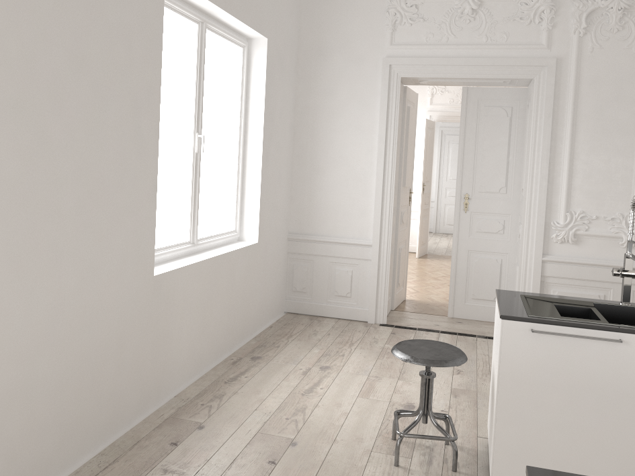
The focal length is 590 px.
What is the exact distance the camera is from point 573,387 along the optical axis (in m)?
2.72

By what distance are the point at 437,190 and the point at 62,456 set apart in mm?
12546

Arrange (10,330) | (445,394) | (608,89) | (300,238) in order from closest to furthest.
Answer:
(10,330), (445,394), (608,89), (300,238)

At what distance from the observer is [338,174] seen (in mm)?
5881

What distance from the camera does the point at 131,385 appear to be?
11.2 ft

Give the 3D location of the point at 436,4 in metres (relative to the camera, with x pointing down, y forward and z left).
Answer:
(-2.20, 5.45, -1.12)

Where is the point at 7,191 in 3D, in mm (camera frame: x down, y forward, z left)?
(-185, 2362, 1239)

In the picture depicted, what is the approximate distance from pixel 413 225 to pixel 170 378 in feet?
25.1

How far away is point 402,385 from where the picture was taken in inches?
169

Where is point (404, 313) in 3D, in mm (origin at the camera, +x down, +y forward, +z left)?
(797, 6404, -931)

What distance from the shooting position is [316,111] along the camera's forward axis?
19.3 ft

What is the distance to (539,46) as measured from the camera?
17.2 ft

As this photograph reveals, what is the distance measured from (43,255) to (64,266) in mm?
160

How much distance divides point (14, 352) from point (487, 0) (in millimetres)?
4787

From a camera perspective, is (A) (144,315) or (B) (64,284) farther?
(A) (144,315)

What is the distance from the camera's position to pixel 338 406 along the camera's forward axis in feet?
12.7

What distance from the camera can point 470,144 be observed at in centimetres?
607

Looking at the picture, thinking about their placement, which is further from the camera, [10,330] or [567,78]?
[567,78]

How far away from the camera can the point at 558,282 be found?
545 centimetres

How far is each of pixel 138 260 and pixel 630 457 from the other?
103 inches

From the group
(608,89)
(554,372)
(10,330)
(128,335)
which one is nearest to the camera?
(10,330)

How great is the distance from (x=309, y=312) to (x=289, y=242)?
74 cm

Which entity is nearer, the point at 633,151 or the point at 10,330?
the point at 10,330
